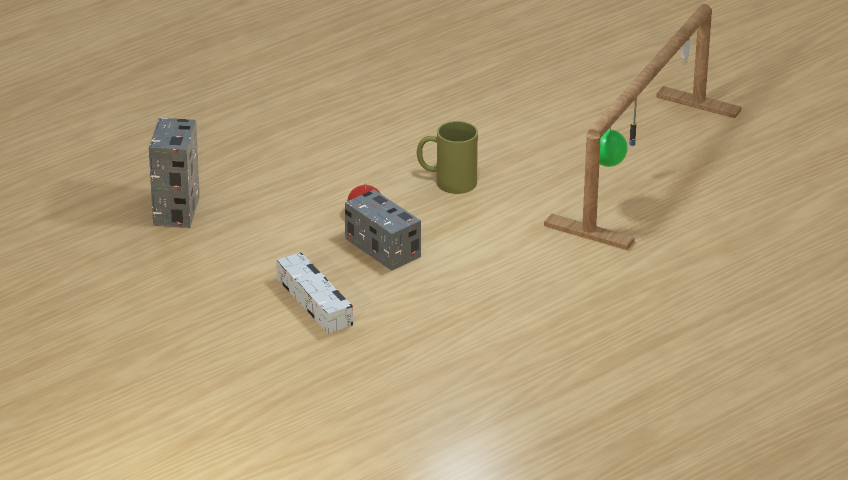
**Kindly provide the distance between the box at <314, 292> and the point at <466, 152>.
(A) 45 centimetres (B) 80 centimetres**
A

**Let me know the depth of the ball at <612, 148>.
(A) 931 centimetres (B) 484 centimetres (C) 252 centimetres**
B

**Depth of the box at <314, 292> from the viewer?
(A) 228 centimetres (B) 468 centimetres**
B

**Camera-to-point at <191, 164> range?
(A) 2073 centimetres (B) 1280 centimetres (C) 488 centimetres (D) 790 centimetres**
C

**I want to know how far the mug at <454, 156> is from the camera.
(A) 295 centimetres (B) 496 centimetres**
B

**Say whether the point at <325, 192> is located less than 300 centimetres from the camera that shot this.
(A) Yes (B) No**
B

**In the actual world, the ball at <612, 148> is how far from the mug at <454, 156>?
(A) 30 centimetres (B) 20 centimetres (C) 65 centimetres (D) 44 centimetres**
A

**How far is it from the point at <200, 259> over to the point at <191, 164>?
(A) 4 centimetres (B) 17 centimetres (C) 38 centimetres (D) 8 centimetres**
B

